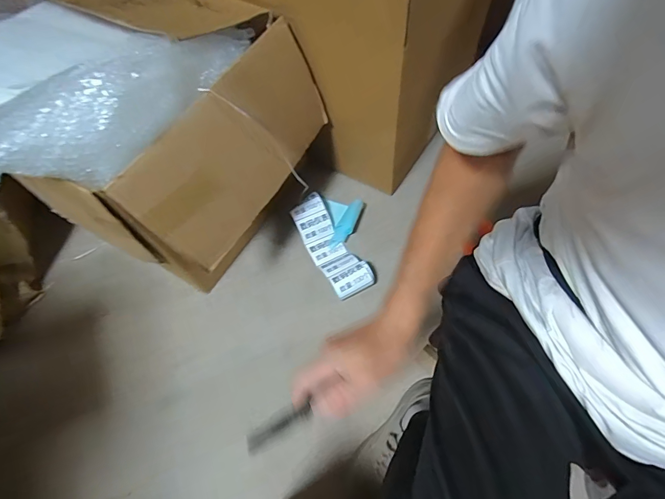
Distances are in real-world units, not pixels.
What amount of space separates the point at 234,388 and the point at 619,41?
0.783 metres

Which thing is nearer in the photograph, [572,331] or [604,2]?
[604,2]

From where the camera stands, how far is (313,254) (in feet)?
2.883

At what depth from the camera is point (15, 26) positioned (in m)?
0.706

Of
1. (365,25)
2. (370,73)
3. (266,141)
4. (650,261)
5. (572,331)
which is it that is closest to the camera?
(650,261)

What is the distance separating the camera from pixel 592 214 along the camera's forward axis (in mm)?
252

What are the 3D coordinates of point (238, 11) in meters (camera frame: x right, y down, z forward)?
(-0.165, -0.419, 0.662)

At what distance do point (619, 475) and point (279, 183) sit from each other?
650mm

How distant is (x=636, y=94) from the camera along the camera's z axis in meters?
0.185

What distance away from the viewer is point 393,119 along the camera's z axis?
40.83 inches

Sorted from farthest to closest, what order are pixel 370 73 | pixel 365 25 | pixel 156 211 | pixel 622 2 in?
pixel 370 73 > pixel 365 25 > pixel 156 211 > pixel 622 2

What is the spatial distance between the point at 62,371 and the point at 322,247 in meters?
0.626

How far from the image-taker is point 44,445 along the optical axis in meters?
0.740

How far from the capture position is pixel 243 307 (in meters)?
0.840

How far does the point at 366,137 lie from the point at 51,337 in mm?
909

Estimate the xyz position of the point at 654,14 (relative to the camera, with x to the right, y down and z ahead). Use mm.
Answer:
(142, -103, 166)

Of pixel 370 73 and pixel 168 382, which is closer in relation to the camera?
pixel 168 382

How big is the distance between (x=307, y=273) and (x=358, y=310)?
0.488 ft

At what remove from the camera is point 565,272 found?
0.350 m

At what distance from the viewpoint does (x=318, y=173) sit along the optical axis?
102.5 cm

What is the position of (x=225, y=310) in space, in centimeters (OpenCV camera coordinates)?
(-23.7, 13.5, 83.5)

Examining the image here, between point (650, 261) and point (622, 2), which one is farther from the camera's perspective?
point (650, 261)

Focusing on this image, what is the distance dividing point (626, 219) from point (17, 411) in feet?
3.498
